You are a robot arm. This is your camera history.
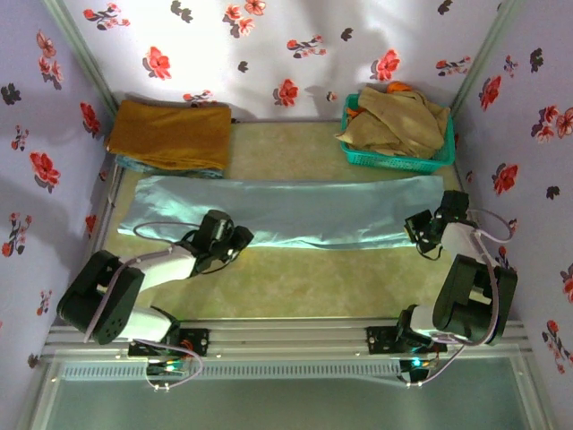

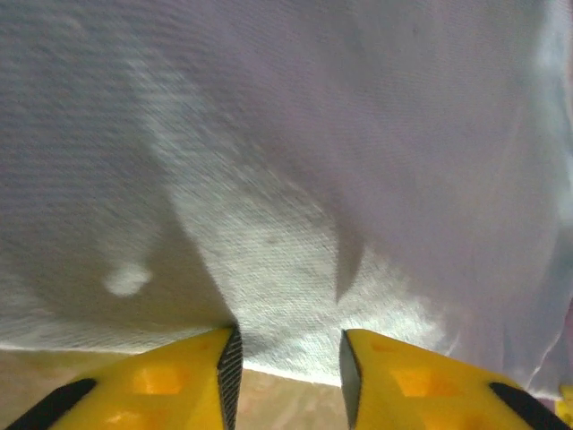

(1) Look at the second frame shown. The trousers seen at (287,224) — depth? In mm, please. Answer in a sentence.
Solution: The trousers seen at (287,224) appear at a camera distance of 111 millimeters.
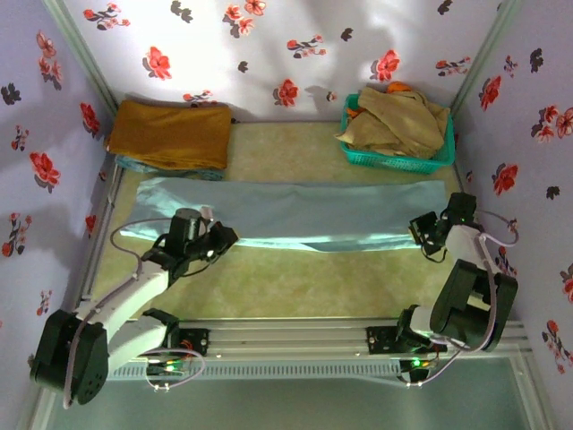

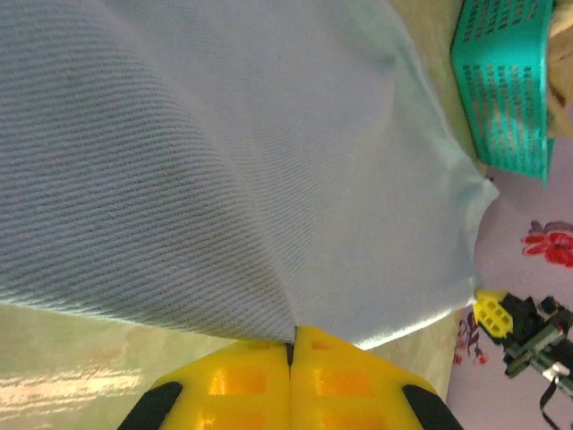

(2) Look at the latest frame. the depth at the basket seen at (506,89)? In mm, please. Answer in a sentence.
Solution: The basket seen at (506,89) has a depth from the camera of 435 millimeters.
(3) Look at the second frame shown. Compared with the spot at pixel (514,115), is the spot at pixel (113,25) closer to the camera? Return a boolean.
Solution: True
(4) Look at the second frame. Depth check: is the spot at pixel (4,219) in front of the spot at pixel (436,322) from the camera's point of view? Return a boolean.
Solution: True
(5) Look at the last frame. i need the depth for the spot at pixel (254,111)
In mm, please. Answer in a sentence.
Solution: Measured from the camera, the spot at pixel (254,111) is 175 millimeters away.
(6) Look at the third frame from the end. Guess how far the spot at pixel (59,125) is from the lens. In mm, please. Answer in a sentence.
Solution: The distance between the lens and the spot at pixel (59,125) is 67 millimeters.
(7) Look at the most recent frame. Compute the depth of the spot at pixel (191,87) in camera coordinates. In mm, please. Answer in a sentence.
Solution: By my estimate, the spot at pixel (191,87) is 144 millimeters from the camera.
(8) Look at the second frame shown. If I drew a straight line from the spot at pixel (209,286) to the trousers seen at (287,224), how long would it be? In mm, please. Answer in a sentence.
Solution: The distance separating the spot at pixel (209,286) and the trousers seen at (287,224) is roughly 31 millimeters.
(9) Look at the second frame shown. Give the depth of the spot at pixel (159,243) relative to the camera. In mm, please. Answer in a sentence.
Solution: Along the camera's viewing axis, the spot at pixel (159,243) is 86 millimeters out.
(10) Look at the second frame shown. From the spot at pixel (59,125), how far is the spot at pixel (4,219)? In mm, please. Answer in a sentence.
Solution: The actual distance between the spot at pixel (59,125) and the spot at pixel (4,219) is close to 20 millimeters.
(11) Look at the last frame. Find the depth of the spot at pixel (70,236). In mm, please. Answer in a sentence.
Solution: By my estimate, the spot at pixel (70,236) is 81 millimeters from the camera.
